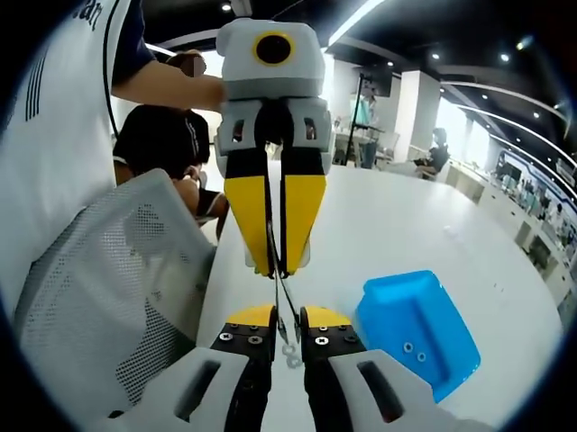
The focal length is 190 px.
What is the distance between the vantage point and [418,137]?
10.192 feet

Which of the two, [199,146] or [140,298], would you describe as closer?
[140,298]

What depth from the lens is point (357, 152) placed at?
2.184 meters

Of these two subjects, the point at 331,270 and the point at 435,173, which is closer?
the point at 331,270

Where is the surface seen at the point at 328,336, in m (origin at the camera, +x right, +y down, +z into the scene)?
(0.018, 0.053, 0.075)

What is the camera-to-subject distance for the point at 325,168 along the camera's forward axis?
0.337 feet

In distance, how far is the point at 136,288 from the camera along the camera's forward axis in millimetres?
152

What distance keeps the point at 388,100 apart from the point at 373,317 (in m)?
4.569

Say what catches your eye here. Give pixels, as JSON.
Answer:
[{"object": "tweezers", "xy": [281, 328]}]

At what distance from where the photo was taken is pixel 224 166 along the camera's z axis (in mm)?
102

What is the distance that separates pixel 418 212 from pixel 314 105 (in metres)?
0.516

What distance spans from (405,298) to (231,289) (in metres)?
0.247

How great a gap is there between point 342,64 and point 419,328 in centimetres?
451.1

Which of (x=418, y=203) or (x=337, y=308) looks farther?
(x=418, y=203)

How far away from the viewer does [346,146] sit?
82.72 inches

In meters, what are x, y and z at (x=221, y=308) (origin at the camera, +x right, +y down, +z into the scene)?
(-0.084, 0.108, 0.206)

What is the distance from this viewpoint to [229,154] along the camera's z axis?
10.0 cm

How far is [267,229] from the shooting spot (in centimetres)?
8.3
